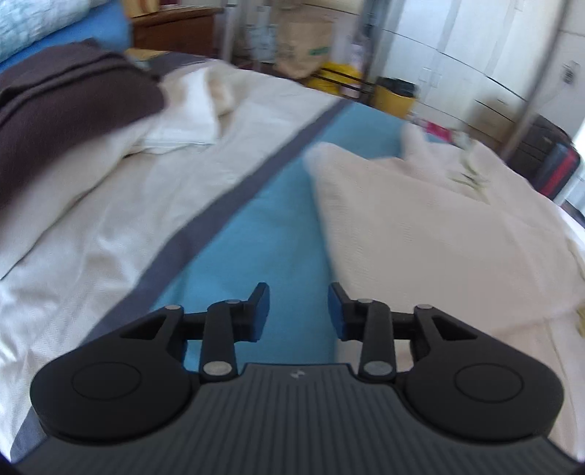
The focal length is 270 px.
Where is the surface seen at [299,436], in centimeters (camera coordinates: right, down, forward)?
(0.1, 4.0, 4.1)

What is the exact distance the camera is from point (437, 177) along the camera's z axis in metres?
0.308

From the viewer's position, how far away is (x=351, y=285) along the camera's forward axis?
198 millimetres

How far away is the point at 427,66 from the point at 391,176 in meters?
1.517

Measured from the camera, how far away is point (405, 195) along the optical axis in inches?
10.56

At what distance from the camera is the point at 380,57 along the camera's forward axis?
1337 mm

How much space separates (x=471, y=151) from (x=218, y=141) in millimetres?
403

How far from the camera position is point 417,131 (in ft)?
1.159

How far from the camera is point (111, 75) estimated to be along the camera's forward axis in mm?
187

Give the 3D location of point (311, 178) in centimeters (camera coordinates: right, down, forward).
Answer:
(1.7, -5.5, 30.2)

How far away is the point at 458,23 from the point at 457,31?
0.171ft

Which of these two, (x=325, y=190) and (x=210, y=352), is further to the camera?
(x=325, y=190)

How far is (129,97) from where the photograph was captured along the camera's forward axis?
8.46 inches

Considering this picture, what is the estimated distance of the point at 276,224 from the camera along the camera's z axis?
24.7cm

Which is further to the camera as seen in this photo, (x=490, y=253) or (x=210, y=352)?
(x=490, y=253)

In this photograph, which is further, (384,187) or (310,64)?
(310,64)

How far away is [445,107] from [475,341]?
1.824 m

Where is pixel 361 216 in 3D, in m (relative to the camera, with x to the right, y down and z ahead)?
(0.058, -0.011, 0.241)

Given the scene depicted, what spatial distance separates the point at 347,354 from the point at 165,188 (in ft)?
0.742

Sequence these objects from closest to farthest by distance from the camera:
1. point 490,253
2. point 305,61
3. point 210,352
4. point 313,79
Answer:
point 210,352 → point 490,253 → point 305,61 → point 313,79

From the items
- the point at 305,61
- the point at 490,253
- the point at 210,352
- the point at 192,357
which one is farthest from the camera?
the point at 305,61

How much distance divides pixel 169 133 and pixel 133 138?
0.150 ft

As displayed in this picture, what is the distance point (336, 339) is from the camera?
0.183m
